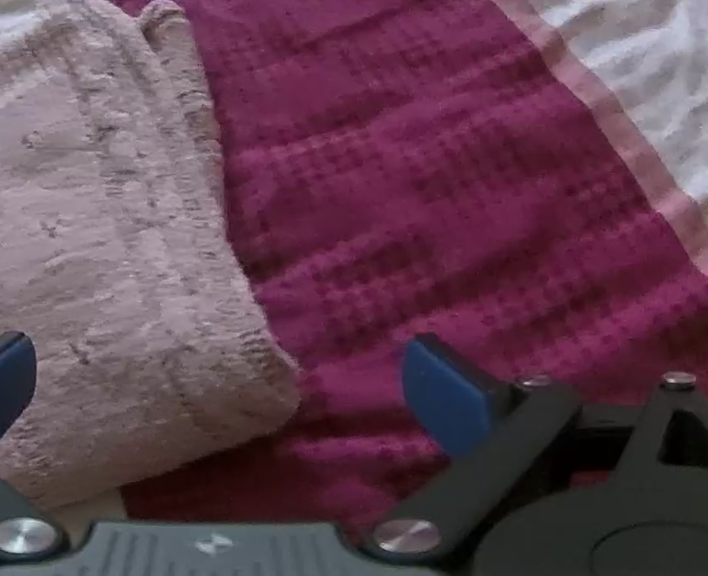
I want to know how far point (557, 331) is from the camera. (Unit: m) Digits only.
=> 0.182
Estimate the distance from the camera to point (127, 219). (Unit: m) Digits only.
=> 0.205
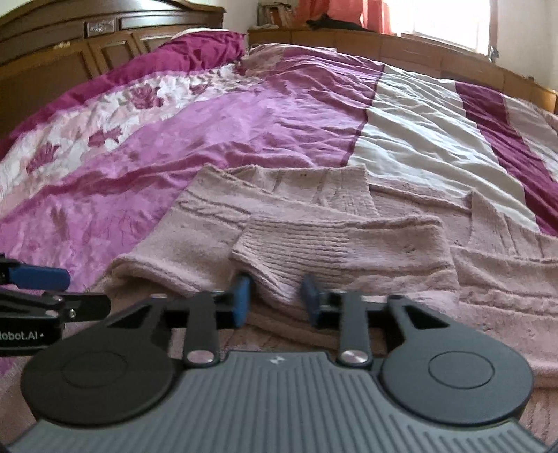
I want to know how far point (372, 194) is from the camera. (Unit: m) Digits only.
=> 0.267
Estimate the distance from the camera to point (390, 43). (Unit: m) Digits only.
=> 1.628
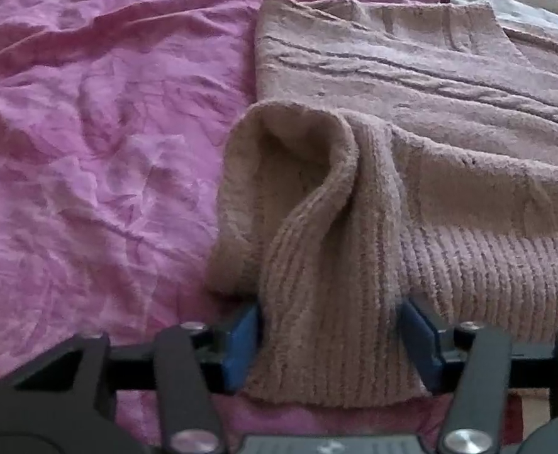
I want to know how far point (100, 349) is from the camera. (Unit: m) Digits only.
=> 0.091
Estimate the distance from the camera to point (56, 186). (Unit: m) Digits only.
=> 0.197
